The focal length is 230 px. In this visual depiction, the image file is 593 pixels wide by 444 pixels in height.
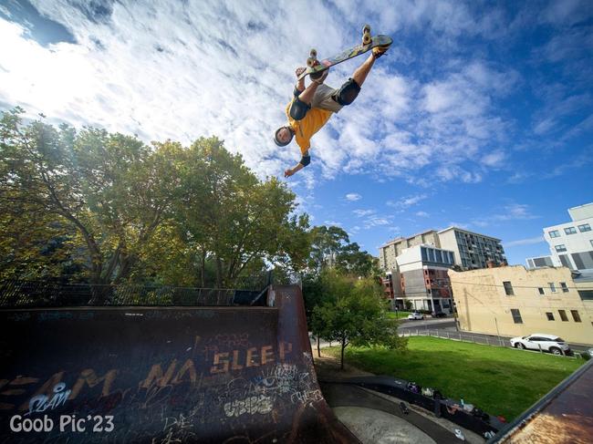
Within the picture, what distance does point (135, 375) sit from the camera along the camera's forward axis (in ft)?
23.2

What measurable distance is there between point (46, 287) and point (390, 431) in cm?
1504

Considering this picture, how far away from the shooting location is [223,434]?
6586 millimetres

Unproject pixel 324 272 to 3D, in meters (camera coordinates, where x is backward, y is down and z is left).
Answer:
(-22.48, 4.99, -2.77)

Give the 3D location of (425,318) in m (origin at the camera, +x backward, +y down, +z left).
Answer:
(-48.56, 20.77, -27.73)

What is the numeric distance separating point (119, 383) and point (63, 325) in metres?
2.84

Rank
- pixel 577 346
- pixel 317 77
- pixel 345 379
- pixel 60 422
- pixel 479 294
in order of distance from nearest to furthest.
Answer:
pixel 317 77, pixel 60 422, pixel 345 379, pixel 577 346, pixel 479 294

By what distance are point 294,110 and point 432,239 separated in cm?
8134

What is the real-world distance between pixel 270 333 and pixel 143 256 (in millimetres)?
13388

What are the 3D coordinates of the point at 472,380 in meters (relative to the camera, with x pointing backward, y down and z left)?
(-14.17, 9.95, -11.01)

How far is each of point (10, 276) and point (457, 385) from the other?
29.3m

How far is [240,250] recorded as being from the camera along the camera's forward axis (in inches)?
777

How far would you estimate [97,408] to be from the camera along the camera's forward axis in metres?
6.30

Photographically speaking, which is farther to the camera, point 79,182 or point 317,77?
point 79,182

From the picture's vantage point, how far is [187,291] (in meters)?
12.1

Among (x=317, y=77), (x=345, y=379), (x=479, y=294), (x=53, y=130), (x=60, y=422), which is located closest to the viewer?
(x=317, y=77)

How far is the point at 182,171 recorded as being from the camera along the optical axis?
14953 millimetres

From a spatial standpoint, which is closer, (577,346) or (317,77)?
(317,77)

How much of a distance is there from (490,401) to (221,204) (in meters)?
20.1

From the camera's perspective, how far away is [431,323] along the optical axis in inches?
1654

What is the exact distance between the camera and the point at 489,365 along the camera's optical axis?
55.3ft

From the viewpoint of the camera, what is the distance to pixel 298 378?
27.5 ft
